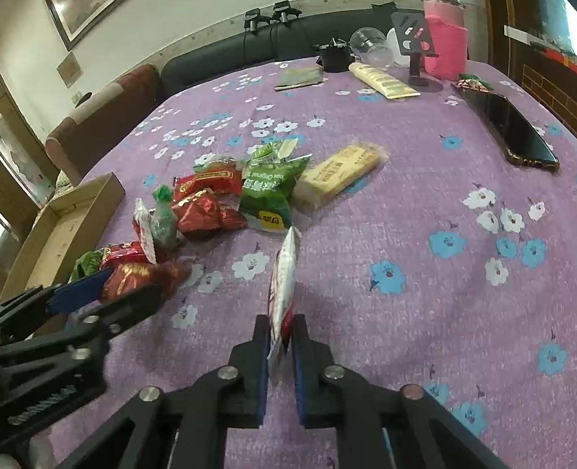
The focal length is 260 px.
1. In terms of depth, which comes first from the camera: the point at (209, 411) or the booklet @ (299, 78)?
point at (209, 411)
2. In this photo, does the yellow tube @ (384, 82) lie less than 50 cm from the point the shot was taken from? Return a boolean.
True
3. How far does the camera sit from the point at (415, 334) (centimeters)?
11.1
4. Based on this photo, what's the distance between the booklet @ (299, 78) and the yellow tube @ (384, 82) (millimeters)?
171
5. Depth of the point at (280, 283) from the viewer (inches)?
4.3
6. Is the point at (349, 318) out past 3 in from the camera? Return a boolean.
True
